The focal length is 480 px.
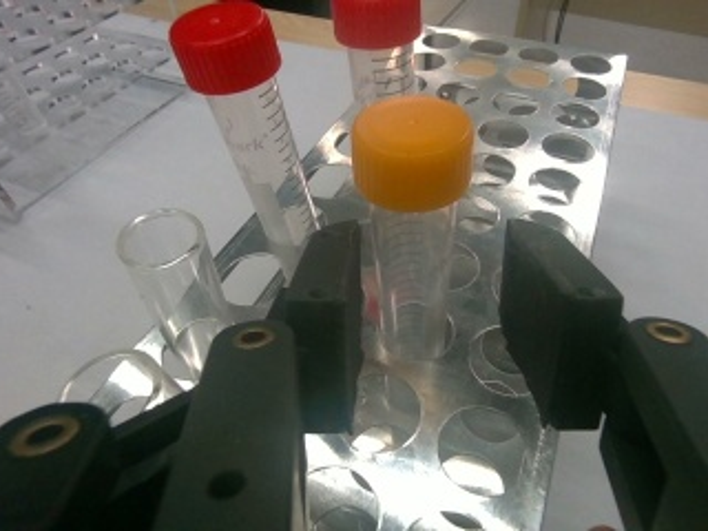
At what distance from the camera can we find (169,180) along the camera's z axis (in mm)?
289

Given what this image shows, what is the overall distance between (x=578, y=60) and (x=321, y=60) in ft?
0.729

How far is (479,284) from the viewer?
12.8 centimetres

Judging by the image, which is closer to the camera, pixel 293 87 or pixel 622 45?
pixel 293 87

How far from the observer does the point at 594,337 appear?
0.231 feet

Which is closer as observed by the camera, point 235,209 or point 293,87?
point 235,209

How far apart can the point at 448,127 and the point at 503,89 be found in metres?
0.148

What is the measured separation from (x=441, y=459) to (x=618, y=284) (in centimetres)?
16.2

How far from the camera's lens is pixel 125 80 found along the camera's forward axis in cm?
31.3

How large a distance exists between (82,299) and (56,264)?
3.1 cm

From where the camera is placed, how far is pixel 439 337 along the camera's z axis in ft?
0.360

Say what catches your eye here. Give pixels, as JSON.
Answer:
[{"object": "empty glass tube", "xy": [167, 275]}]

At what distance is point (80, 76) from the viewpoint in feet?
0.940

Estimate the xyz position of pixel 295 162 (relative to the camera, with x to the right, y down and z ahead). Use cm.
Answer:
(-1.5, -2.7, 12.7)

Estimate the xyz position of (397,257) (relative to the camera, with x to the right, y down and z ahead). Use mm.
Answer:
(8, -1, 82)

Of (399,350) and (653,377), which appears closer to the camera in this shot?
(653,377)

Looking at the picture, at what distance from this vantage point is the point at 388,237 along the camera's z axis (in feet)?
0.259

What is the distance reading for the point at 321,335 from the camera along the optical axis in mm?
73
